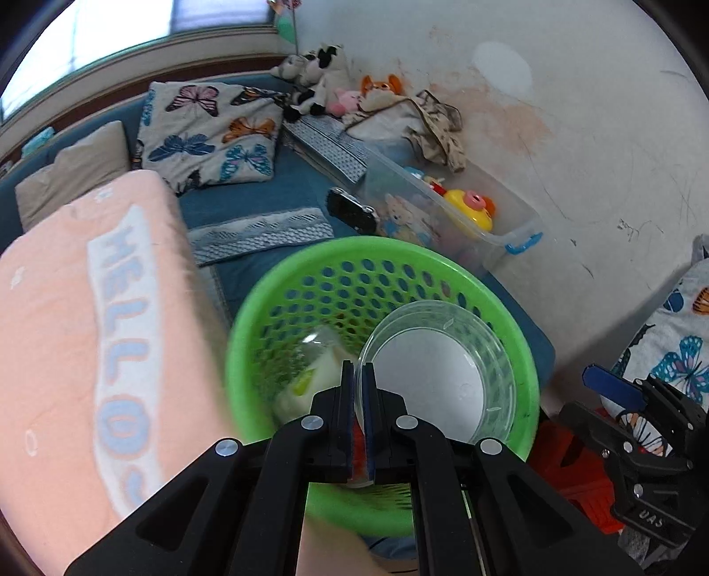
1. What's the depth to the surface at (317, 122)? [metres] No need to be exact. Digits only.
0.89
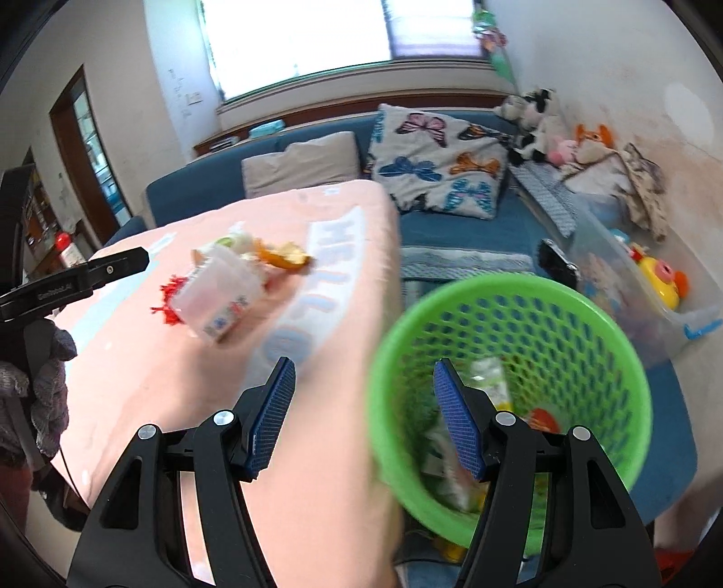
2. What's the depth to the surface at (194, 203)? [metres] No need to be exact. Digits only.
1.37
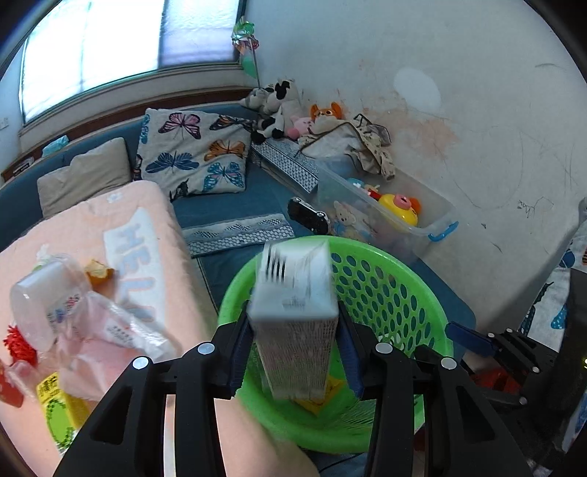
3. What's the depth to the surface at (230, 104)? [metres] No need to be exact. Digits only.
1.06
